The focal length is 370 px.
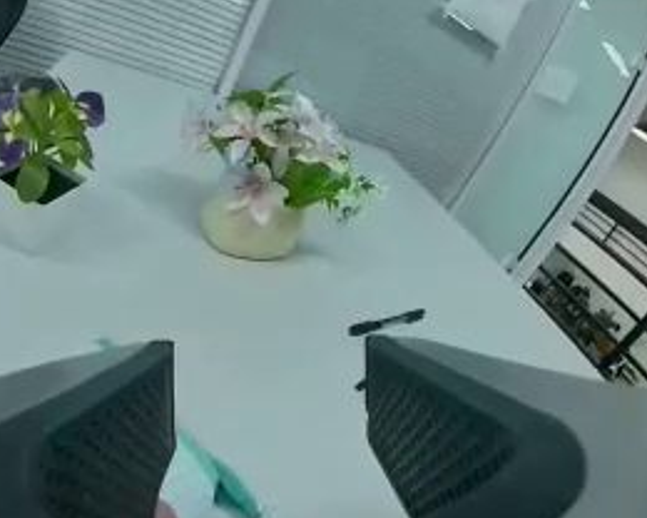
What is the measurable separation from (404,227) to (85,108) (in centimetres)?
62.7

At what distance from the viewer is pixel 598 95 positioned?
5.411 ft

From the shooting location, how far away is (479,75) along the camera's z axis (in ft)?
3.844

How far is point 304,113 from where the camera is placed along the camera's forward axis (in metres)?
0.376

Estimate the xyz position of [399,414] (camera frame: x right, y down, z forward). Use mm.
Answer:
(18, 37, 90)

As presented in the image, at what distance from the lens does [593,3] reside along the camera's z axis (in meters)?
1.269

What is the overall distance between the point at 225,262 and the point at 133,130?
0.309m

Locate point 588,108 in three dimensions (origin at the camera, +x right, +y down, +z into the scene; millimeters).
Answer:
(1411, -704, 1675)

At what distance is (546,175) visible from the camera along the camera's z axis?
183.9 centimetres

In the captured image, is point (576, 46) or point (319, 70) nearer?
point (319, 70)

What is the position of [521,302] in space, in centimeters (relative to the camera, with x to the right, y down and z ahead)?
(39.6, 9.9, 74.3)

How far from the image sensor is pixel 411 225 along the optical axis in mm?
789

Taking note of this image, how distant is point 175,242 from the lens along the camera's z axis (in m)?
0.401

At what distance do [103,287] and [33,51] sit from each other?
0.763 m

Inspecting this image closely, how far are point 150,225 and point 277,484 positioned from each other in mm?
290

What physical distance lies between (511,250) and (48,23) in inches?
92.78

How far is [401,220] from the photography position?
789 mm

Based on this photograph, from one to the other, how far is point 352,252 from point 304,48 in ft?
2.113

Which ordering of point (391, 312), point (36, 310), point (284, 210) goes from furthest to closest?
point (391, 312)
point (284, 210)
point (36, 310)

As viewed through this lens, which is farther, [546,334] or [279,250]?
[546,334]

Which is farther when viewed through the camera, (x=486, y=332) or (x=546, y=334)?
(x=546, y=334)

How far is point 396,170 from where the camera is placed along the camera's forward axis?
1091 mm

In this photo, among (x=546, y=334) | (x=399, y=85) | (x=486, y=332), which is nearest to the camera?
(x=486, y=332)
